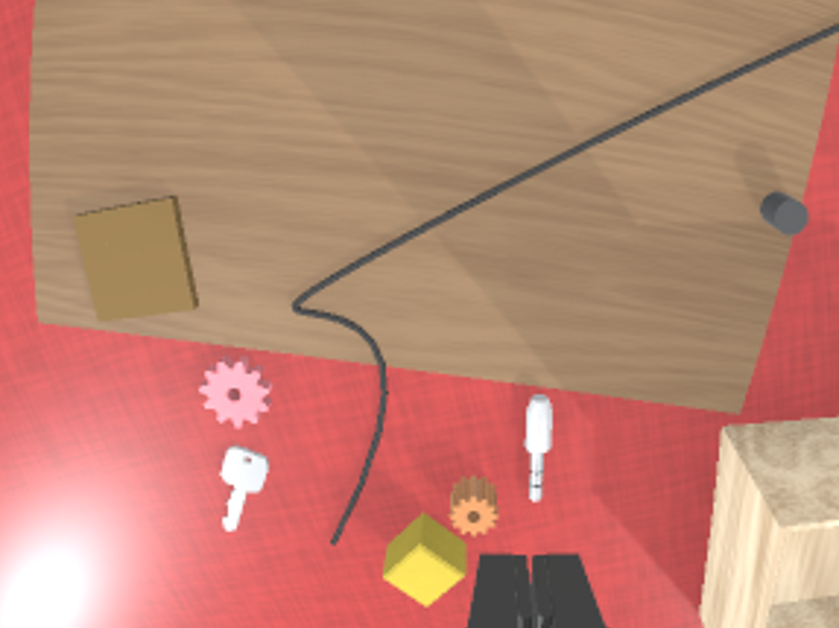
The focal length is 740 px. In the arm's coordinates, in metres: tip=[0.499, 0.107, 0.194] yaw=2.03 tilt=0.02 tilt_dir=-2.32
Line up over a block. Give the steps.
Block: pixel (425, 559)
Where the gripper would land: (496, 243)
Offset right in the picture ≈ -0.031 m
Offset up in the picture ≈ -0.148 m
Picture right, in the arm's axes = (cos(yaw), sin(yaw)) = (cos(2.03), sin(2.03)) = (-0.443, 0.896)
Picture up, in the arm's axes = (-sin(yaw), cos(yaw)) = (-0.896, -0.443)
Move = offset right · picture right + offset up · picture up = -0.031 · (-0.443, 0.896) + (-0.148) · (-0.896, -0.443) = (0.146, 0.038) m
Target = tip + move = (0.499, 0.107) + (0.146, 0.038) = (0.645, 0.145) m
Length of the move = √(0.146² + 0.038²) = 0.151 m
Lined up before the move (within 0.02 m)? 0.151 ≥ 0.02, so no
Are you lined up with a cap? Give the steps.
Cap: pixel (784, 214)
Where the gripper would land: (496, 243)
Offset right in the picture ≈ 0.121 m
Offset up in the picture ≈ 0.023 m
Picture right, in the arm's axes = (cos(yaw), sin(yaw)) = (cos(2.03), sin(2.03)) = (-0.443, 0.896)
Picture up, in the arm's axes = (-sin(yaw), cos(yaw)) = (-0.896, -0.443)
Move = offset right · picture right + offset up · picture up = 0.121 · (-0.443, 0.896) + 0.023 · (-0.896, -0.443) = (-0.074, 0.098) m
Target = tip + move = (0.499, 0.107) + (-0.074, 0.098) = (0.425, 0.205) m
Length of the move = √((-0.074)² + 0.098²) = 0.123 m
Lined up (within 0.02 m)? 0.123 ≥ 0.02, so no
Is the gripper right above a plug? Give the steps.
Plug: pixel (539, 442)
Where the gripper would land: (496, 243)
Offset right in the picture ≈ 0.022 m
Offset up in the picture ≈ -0.091 m
Picture right, in the arm's axes = (cos(yaw), sin(yaw)) = (cos(2.03), sin(2.03)) = (-0.443, 0.896)
Picture up, in the arm's axes = (-sin(yaw), cos(yaw)) = (-0.896, -0.443)
Move = offset right · picture right + offset up · picture up = 0.022 · (-0.443, 0.896) + (-0.091) · (-0.896, -0.443) = (0.072, 0.060) m
Target = tip + move = (0.499, 0.107) + (0.072, 0.060) = (0.571, 0.167) m
Length of the move = √(0.072² + 0.060²) = 0.094 m
Lined up (within 0.02 m)? 0.094 ≥ 0.02, so no
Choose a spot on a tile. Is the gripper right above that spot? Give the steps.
Tile: pixel (135, 258)
Where the gripper would land: (496, 243)
Offset right in the picture ≈ -0.162 m
Offset up in the picture ≈ -0.003 m
Picture right, in the arm's axes = (cos(yaw), sin(yaw)) = (cos(2.03), sin(2.03)) = (-0.443, 0.896)
Picture up, in the arm's axes = (-sin(yaw), cos(yaw)) = (-0.896, -0.443)
Move = offset right · picture right + offset up · picture up = -0.162 · (-0.443, 0.896) + (-0.003) · (-0.896, -0.443) = (0.074, -0.144) m
Target = tip + move = (0.499, 0.107) + (0.074, -0.144) = (0.573, -0.037) m
Length of the move = √(0.074² + (-0.144)²) = 0.162 m
Lined up (within 0.02 m)? 0.162 ≥ 0.02, so no
